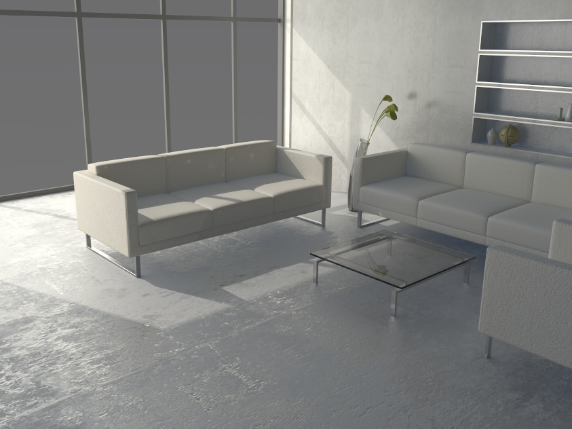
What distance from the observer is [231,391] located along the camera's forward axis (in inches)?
107

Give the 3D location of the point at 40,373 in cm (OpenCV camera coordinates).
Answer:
(-116, 75, 283)

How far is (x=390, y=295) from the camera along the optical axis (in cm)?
375

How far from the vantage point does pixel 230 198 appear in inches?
176

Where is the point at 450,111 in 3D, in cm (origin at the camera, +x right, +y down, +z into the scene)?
(140, -88, 514)

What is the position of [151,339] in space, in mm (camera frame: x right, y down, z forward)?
(-707, 654, 3169)

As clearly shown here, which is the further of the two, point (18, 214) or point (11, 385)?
point (18, 214)

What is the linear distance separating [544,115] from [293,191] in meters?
2.07

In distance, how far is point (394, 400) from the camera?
2.67 metres

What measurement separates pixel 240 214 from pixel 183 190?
586mm

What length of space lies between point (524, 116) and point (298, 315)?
2643 millimetres

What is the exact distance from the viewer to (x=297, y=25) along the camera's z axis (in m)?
6.29

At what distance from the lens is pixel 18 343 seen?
122 inches

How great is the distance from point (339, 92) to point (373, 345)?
345 cm

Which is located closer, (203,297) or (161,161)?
(203,297)

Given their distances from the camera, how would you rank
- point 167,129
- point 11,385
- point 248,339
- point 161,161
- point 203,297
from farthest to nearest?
point 167,129 → point 161,161 → point 203,297 → point 248,339 → point 11,385

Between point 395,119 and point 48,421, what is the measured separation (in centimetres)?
363

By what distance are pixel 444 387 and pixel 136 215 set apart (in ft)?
6.99

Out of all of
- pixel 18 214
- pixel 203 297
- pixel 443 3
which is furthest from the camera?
pixel 18 214

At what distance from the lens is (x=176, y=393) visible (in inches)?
106

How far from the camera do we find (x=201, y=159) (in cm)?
480

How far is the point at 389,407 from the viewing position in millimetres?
2625
